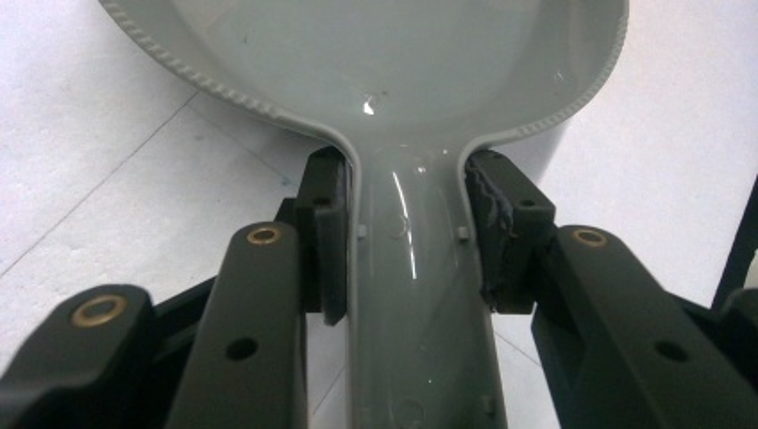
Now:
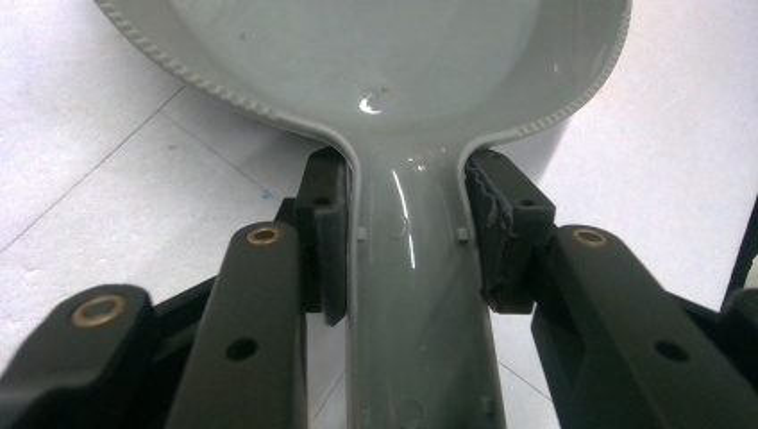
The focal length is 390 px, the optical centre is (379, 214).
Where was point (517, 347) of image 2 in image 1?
[520, 325]
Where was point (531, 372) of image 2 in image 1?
[534, 348]
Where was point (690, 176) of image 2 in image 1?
[689, 165]
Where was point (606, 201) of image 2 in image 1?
[607, 188]
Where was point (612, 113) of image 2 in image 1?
[612, 105]
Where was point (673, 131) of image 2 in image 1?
[672, 122]
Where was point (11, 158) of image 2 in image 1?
[56, 147]
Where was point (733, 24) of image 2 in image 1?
[733, 19]
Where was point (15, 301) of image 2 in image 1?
[62, 275]
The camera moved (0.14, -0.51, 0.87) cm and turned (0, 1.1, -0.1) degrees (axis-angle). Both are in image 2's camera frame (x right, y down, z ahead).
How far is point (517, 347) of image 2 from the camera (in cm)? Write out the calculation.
Match in image 1: (520, 325)
Lens distortion: small
Corrected for the turn = (520, 325) rotated by (0, -1.1, 0.1) degrees = (511, 324)
Disparity in y = 324 − 347 = -23 px
Pixels from centre = 324 − 214 = 110 px
Depth = (focal length × move down − pixels from centre × move ahead) / disparity = (390 × (-0.51) − 110 × 0.87) / (-23) = (-198.9 − 95.7) / (-23) = -294.6 / (-23) = 12.8 cm
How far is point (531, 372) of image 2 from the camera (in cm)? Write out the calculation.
Match in image 1: (534, 348)
Lens distortion: small
Corrected for the turn = (534, 348) rotated by (0, -1.1, 0.1) degrees = (525, 347)
Disparity in y = 347 − 372 = -25 px
Pixels from centre = 347 − 214 = 133 px
Depth = (focal length × move down − pixels from centre × move ahead) / disparity = (390 × (-0.51) − 133 × 0.87) / (-25) = (-198.9 − 115.71) / (-25) = -314.61 / (-25) = 12.6 cm
